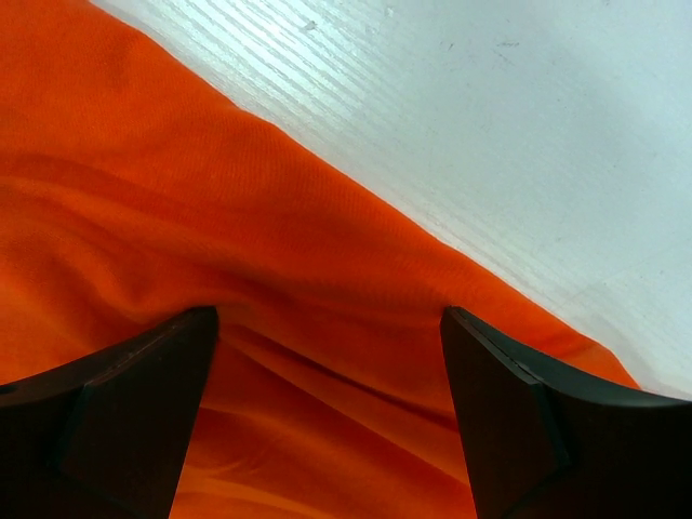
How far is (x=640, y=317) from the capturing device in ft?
0.609

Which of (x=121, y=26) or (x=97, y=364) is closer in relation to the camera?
(x=97, y=364)

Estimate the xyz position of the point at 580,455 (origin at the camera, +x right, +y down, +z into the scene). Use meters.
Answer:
(0.035, 0.028, 0.062)

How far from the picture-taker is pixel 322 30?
138 millimetres

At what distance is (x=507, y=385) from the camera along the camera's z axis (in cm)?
8.9

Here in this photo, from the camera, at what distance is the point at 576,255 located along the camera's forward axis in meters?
0.173

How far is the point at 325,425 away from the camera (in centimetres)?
16.7

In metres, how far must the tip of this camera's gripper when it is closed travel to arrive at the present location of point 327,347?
0.016

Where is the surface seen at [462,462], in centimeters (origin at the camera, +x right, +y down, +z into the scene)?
(5.0, 8.1, 17.3)

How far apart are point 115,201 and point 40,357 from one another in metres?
0.060

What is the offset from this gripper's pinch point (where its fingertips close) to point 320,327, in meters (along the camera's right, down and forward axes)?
(-0.002, 0.006, 0.007)

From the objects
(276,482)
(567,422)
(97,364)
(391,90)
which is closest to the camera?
(567,422)

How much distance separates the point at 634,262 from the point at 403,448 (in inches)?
4.94

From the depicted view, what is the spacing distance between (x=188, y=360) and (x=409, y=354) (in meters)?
0.081

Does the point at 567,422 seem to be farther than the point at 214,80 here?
No

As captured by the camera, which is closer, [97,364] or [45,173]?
[97,364]

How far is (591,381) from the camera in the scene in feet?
0.266

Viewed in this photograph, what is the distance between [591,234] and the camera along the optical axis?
172 mm

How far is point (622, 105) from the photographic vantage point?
0.530 ft

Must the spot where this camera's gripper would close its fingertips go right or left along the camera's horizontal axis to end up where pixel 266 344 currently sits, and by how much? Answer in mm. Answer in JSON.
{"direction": "left", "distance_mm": 22}

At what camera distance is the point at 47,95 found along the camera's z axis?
0.126 meters

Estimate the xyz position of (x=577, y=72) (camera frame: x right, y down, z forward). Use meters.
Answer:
(0.088, -0.072, 0.155)

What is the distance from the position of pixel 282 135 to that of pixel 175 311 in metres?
0.070

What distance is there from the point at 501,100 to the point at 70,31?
0.141m

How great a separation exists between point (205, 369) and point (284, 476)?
61 mm

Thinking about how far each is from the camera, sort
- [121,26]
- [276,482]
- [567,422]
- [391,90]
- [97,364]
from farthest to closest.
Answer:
1. [276,482]
2. [391,90]
3. [121,26]
4. [97,364]
5. [567,422]

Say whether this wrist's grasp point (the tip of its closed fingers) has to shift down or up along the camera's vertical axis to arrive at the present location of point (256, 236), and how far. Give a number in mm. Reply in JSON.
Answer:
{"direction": "up", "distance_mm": 27}
